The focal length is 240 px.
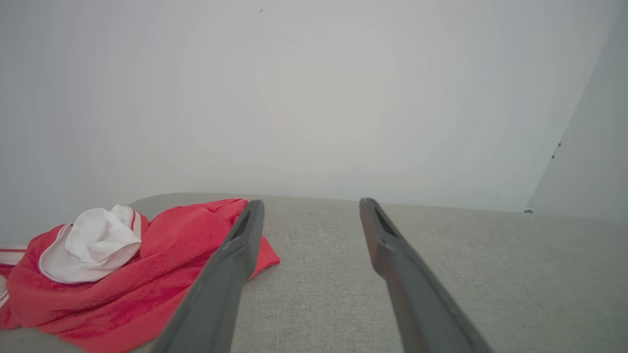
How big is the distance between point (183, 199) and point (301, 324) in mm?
352

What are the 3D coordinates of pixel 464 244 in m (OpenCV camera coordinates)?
(0.228, 0.112, 0.355)

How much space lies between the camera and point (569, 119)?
0.592 metres

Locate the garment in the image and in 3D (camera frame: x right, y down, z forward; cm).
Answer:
(162, 274), at (-14.5, 10.2, 22.9)

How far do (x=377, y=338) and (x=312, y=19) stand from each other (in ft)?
1.759

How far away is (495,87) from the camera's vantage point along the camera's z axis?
0.552 meters

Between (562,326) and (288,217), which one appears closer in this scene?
(562,326)

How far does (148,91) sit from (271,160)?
312 mm

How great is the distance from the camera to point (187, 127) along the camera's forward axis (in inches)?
22.12

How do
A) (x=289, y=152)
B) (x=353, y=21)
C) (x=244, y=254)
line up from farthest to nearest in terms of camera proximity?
(x=289, y=152) > (x=353, y=21) > (x=244, y=254)

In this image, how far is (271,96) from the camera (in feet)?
1.767

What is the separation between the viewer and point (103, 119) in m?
0.553

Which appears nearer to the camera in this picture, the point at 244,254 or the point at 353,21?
the point at 244,254

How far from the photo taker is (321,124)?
56.8 centimetres

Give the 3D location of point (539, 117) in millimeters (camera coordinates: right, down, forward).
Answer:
(577, -134, 587)

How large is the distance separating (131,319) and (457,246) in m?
0.402

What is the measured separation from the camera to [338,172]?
0.620 meters

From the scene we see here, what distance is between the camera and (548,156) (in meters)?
0.632
